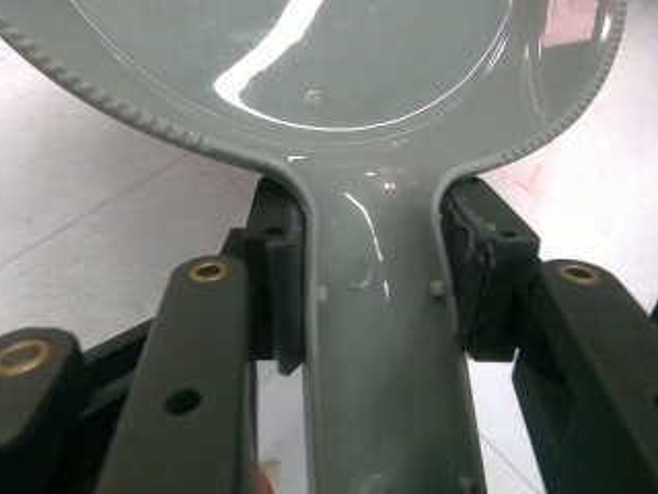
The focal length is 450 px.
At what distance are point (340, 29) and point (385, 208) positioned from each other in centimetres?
6.6

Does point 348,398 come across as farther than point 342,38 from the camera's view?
No

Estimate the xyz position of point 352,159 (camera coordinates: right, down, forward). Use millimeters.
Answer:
(6, -22, 113)

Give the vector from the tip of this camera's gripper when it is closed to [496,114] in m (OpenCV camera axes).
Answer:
(0.040, -0.033, 0.016)

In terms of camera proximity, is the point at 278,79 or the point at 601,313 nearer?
the point at 601,313

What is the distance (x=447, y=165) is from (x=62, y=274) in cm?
13.8

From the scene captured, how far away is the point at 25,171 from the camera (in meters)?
0.174

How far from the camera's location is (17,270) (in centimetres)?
15.9

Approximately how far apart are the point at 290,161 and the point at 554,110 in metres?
0.073

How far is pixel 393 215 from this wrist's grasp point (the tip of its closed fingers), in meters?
0.011

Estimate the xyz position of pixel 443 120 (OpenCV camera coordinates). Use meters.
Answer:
(0.033, -0.037, 0.129)

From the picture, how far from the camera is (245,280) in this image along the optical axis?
77 mm

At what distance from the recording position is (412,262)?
9.6cm

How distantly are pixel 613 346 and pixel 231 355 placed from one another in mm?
53

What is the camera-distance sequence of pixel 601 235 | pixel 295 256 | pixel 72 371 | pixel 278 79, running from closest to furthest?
pixel 72 371 < pixel 295 256 < pixel 278 79 < pixel 601 235

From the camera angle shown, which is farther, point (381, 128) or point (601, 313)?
point (381, 128)

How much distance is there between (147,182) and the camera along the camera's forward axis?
0.185m

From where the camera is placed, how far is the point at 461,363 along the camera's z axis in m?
0.088

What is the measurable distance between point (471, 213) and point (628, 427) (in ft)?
0.160

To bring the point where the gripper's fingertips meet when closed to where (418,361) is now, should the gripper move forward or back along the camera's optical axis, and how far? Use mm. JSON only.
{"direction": "back", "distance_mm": 20}

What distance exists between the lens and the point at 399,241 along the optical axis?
0.098 metres

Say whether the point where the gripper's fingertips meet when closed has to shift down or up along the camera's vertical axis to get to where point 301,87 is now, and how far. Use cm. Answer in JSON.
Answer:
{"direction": "up", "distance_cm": 4.1}

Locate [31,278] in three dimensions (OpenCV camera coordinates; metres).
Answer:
(-0.104, 0.011, 0.158)

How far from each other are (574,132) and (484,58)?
0.481 feet

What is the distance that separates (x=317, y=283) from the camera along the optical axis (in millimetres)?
94

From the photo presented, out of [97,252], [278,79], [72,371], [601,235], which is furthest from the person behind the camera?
[601,235]

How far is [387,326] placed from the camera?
9.1cm
